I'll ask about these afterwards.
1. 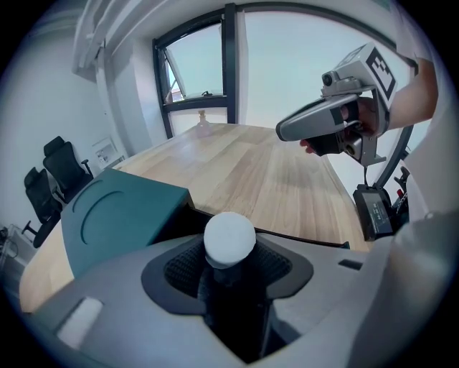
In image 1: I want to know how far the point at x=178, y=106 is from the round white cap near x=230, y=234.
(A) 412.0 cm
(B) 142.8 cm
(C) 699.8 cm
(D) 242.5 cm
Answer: (B) 142.8 cm
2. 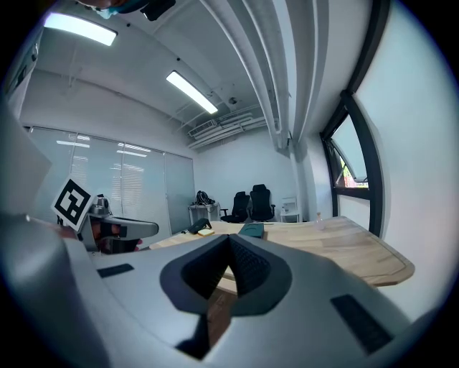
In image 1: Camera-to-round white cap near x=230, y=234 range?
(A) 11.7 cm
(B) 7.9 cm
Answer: (B) 7.9 cm
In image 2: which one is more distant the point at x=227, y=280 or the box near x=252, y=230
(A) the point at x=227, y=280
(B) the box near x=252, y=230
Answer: (B) the box near x=252, y=230
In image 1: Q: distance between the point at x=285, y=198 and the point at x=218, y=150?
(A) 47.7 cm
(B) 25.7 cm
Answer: (B) 25.7 cm
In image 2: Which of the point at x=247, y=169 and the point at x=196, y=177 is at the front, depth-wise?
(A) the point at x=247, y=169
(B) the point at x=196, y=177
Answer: (A) the point at x=247, y=169
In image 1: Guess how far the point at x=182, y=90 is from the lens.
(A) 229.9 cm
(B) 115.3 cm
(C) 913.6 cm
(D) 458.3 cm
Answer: (B) 115.3 cm
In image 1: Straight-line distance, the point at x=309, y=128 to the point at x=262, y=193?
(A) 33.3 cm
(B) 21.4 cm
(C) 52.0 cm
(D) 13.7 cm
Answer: (D) 13.7 cm
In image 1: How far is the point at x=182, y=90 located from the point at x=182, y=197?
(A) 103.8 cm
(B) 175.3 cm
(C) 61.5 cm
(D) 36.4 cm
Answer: (B) 175.3 cm
